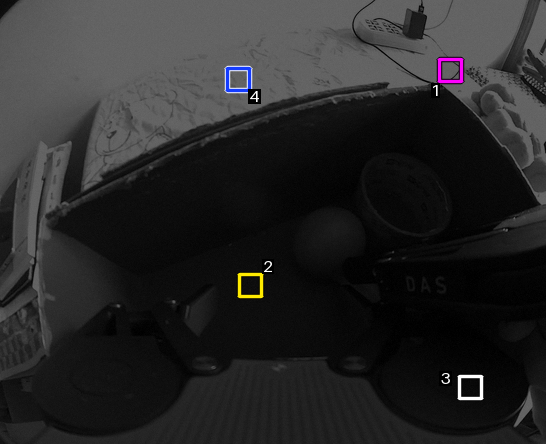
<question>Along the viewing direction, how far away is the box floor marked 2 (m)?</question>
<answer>0.214</answer>
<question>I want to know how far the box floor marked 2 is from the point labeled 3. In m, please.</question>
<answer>0.189</answer>
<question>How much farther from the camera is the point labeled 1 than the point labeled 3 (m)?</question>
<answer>0.339</answer>
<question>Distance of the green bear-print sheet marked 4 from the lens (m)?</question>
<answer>0.355</answer>
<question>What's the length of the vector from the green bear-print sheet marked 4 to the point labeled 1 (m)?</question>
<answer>0.447</answer>
